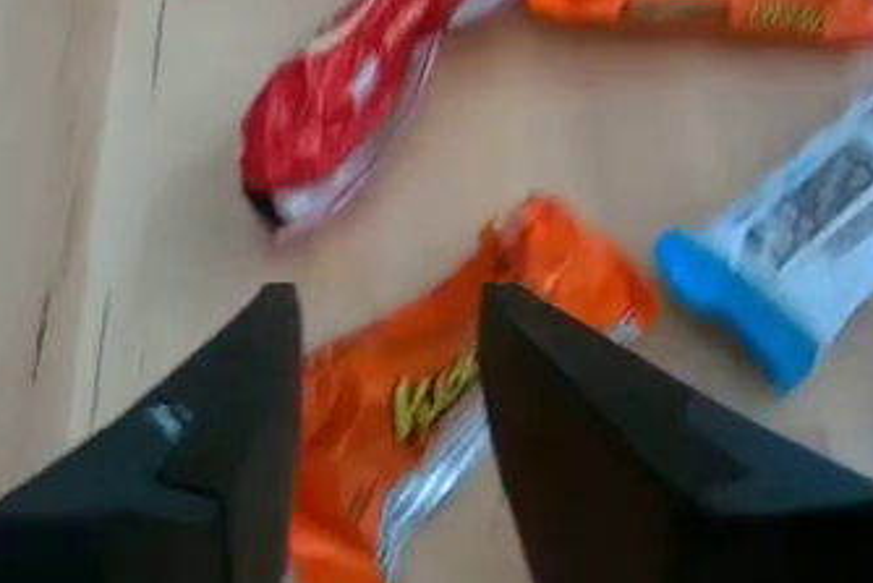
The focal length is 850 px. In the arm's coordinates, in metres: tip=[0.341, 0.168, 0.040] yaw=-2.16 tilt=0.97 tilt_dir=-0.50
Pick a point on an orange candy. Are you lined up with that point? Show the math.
Orange candy: pixel (411, 403)
Spot straight below the gripper: (424, 409)
Error right in the image: about -0.002 m
Error up in the image: about 0.001 m
Image right, in the arm's axes = (cos(yaw), sin(yaw)) = (cos(-2.16), sin(-2.16)) = (-0.556, -0.831)
Image up, in the arm's axes = (-sin(yaw), cos(yaw)) = (0.831, -0.556)
Move = error right * image right + error up * image up = -0.002 * (-0.556, -0.831) + 0.001 * (0.831, -0.556) = (0.002, 0.001) m
Target = tip + move = (0.341, 0.168) + (0.002, 0.001) = (0.343, 0.169) m
Distance to move = sqrt(0.002^2 + 0.001^2) = 0.002 m
Lined up (within 0.02 m)? 0.002 < 0.02, so yes
